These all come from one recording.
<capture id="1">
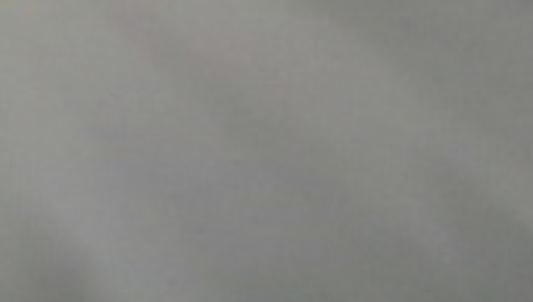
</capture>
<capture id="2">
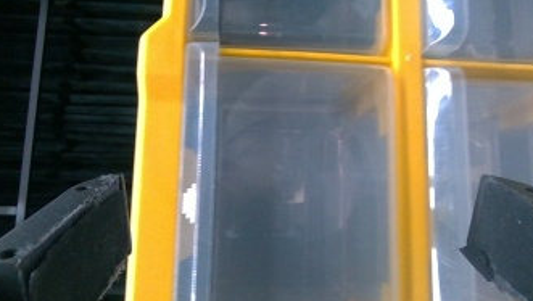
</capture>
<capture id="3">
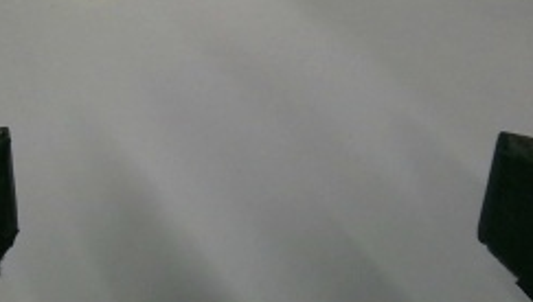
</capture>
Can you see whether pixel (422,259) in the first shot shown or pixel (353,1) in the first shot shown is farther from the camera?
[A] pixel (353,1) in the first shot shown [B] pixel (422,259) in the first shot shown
A
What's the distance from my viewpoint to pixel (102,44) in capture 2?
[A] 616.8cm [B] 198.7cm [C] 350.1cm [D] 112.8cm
B
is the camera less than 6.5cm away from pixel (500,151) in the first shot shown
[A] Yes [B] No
B
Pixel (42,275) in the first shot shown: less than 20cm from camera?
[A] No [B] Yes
B
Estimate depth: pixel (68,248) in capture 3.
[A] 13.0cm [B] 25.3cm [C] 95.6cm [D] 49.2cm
A
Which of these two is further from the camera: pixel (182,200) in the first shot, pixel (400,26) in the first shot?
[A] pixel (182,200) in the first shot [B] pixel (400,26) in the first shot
B
